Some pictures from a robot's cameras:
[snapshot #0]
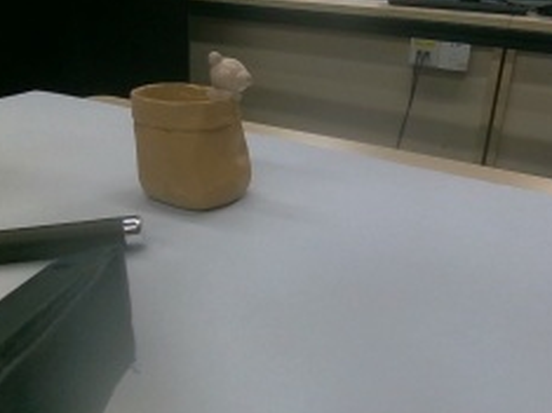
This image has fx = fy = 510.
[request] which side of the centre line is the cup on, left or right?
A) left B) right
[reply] A)
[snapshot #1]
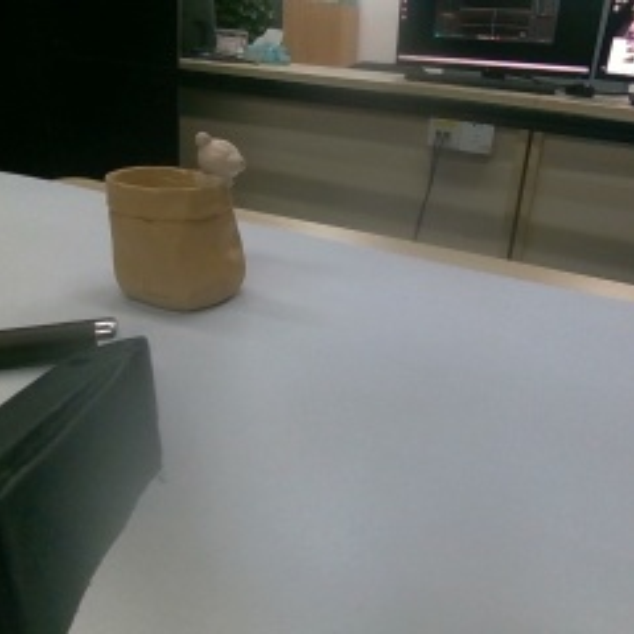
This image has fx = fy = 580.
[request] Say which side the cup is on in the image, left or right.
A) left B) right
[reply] A)
